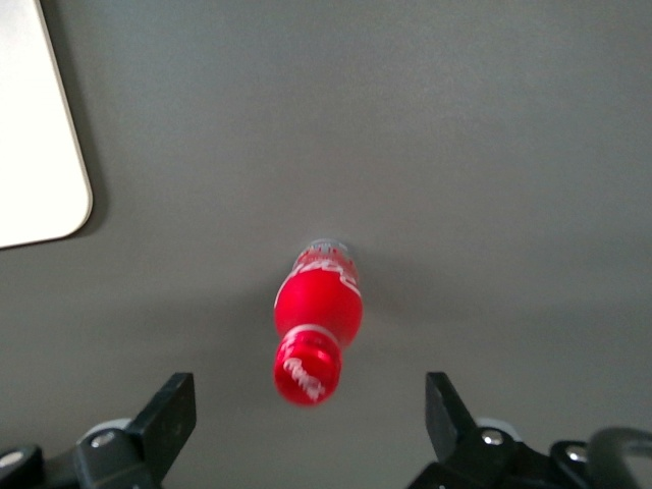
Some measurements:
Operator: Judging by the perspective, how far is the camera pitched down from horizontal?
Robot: 81 degrees
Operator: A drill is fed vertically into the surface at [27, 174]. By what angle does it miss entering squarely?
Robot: 0 degrees
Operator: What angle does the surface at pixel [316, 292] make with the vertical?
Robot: 21 degrees
